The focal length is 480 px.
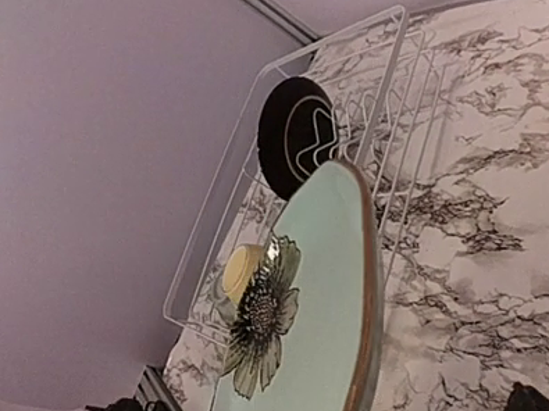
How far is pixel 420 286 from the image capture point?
45.4 cm

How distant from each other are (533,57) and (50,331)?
2.738ft

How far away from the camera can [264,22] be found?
91.0 centimetres

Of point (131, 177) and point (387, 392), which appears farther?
point (131, 177)

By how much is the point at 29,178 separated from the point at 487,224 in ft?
2.236

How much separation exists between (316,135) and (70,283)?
19.86 inches

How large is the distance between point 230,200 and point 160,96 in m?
0.226

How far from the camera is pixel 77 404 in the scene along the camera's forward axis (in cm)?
79.5

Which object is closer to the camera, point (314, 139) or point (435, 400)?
point (435, 400)

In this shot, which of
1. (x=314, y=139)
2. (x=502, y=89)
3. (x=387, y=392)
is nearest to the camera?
(x=387, y=392)

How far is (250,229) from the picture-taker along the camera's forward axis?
0.780 metres

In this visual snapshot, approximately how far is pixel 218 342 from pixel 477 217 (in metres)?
0.439

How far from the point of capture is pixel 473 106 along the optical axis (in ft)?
1.625

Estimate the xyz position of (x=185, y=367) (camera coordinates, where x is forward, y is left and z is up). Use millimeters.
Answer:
(753, 149, -266)

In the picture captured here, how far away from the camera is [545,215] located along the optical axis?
14.52 inches

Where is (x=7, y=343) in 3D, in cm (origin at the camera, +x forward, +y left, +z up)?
(72.4, 46.5, -24.1)

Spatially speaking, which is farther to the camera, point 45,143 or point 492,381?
point 45,143

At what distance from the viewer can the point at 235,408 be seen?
26.6cm

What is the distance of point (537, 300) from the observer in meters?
0.344

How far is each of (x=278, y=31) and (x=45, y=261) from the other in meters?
0.625

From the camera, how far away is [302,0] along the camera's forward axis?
0.834 metres

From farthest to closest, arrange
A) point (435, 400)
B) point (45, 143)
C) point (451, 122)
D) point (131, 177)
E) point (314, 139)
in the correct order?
1. point (131, 177)
2. point (45, 143)
3. point (314, 139)
4. point (451, 122)
5. point (435, 400)

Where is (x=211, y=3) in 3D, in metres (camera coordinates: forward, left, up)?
(0.851, 0.124, 0.381)
